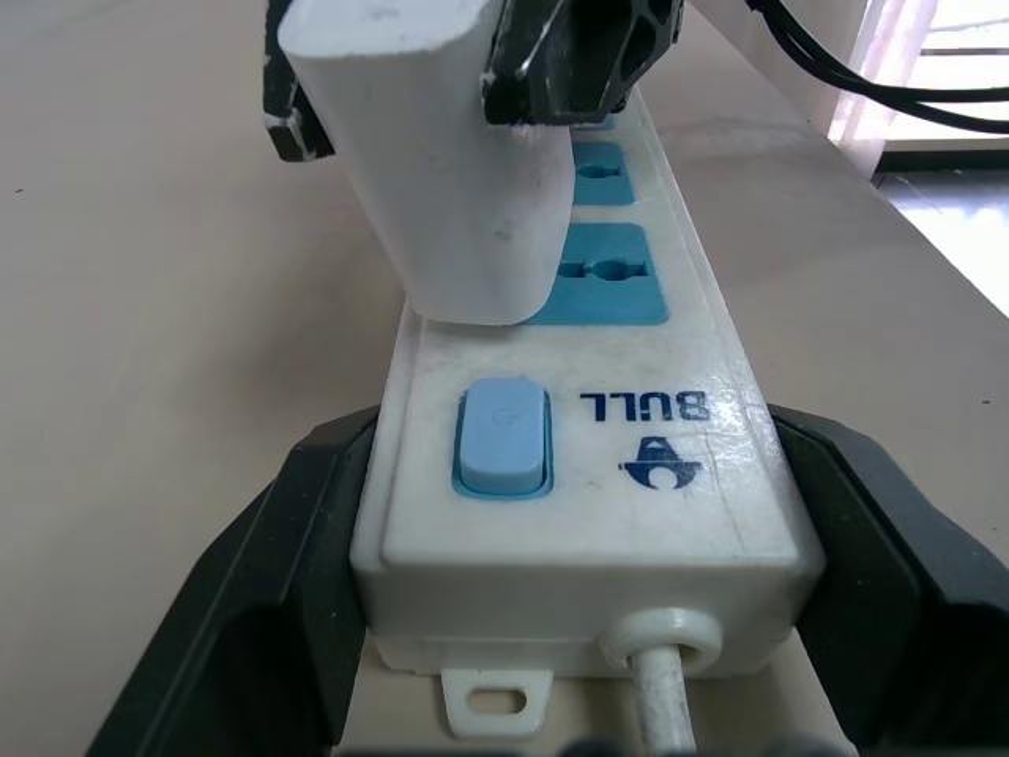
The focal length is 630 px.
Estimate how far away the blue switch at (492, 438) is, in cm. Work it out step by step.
Real size ≈ 1.2 cm
Endpoints: (457, 438), (549, 438)
Apparent size = 549 - 457 = 92 px
Distance from the camera = focal length * real size / apparent size = 630 * 1.2 / 92 = 8.2 cm
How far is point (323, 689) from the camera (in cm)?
6.6
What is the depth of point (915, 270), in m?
0.174
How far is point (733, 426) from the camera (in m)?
0.085
